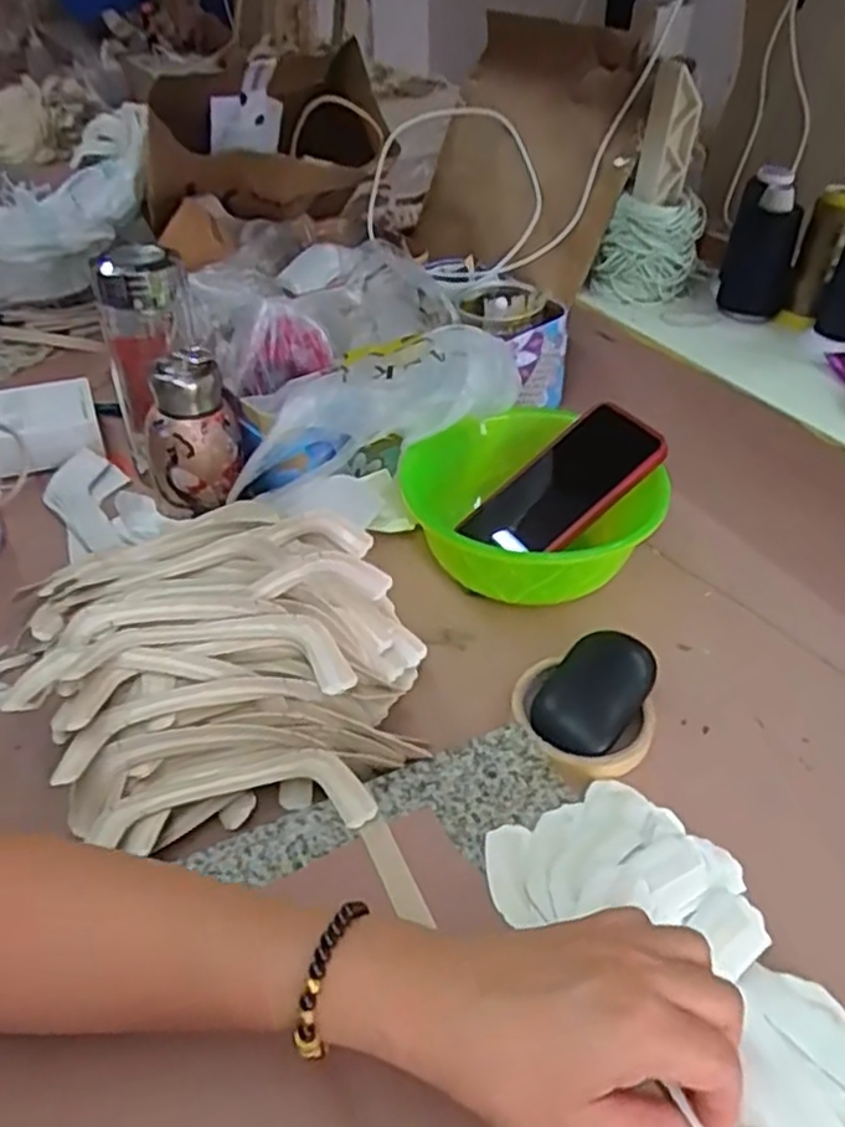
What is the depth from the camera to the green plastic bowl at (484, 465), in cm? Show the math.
Opposite edges: (402, 499), (671, 499)
True span parallel to the image plane: about 20.3 cm
Span in the image = 671 - 402 = 269 px
Focal length: about 810 px
Distance from the camera = focal length * true span / span in the image = 810 * 20.3 / 269 = 61.1 cm
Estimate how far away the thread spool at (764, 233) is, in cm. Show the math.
Opposite edges: (777, 165), (745, 321)
True span parallel to the image plane: about 14.9 cm
Span in the image = sqrt((777 - 745)^2 + (321 - 165)^2) = 159 px
Distance from the camera = focal length * true span / span in the image = 810 * 14.9 / 159 = 75.9 cm
